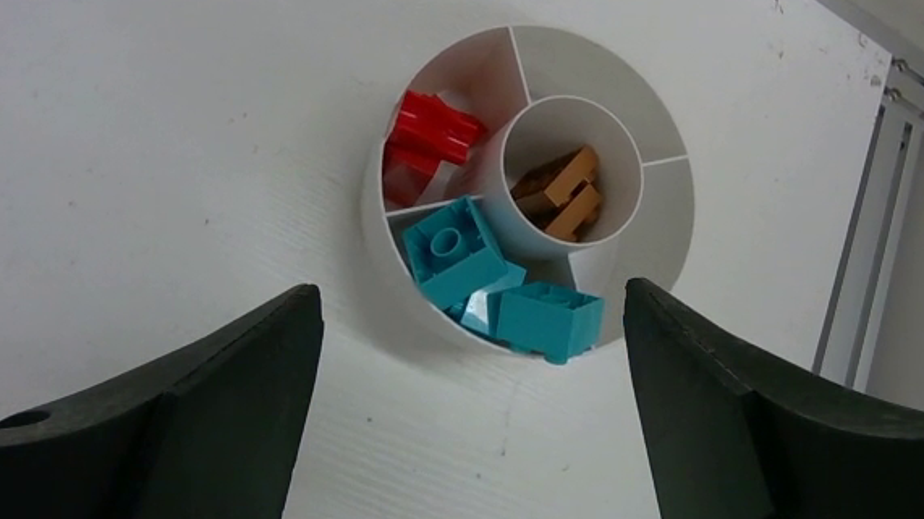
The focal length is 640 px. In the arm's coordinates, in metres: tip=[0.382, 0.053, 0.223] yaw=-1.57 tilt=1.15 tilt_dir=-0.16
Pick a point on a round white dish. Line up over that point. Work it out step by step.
Round white dish: at (392, 257)
Going straight down, the gripper lands at: (366, 343)
Gap right in the picture ~ -0.001 m
Gap up in the picture ~ 0.028 m
Picture right, in the arm's axes = (cos(yaw), sin(yaw)) = (cos(-1.57), sin(-1.57)) = (0.001, -1.000)
Picture up, in the arm's axes = (-sin(yaw), cos(yaw)) = (1.000, 0.001)
Move = gap right * picture right + gap up * picture up = -0.001 * (0.001, -1.000) + 0.028 * (1.000, 0.001) = (0.028, 0.001) m
New position = tip + move = (0.382, 0.053) + (0.028, 0.001) = (0.410, 0.054) m
Distance to move = sqrt(0.028**2 + 0.001**2) = 0.028 m
Lined up before the move (within 0.02 m)? 0.028 >= 0.02, so no
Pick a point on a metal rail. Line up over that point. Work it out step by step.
Metal rail: at (864, 257)
Going straight down, the gripper lands at: (366, 343)
Gap right in the picture ~ 0.365 m
Gap up in the picture ~ 0.063 m
Picture right, in the arm's axes = (cos(yaw), sin(yaw)) = (cos(-1.57), sin(-1.57)) = (0.001, -1.000)
Picture up, in the arm's axes = (-sin(yaw), cos(yaw)) = (1.000, 0.001)
Move = gap right * picture right + gap up * picture up = 0.365 * (0.001, -1.000) + 0.063 * (1.000, 0.001) = (0.063, -0.365) m
New position = tip + move = (0.382, 0.053) + (0.063, -0.365) = (0.445, -0.312) m
Distance to move = sqrt(0.063**2 + (-0.365)**2) = 0.370 m
Lined up before the move (within 0.02 m)? 0.370 >= 0.02, so no
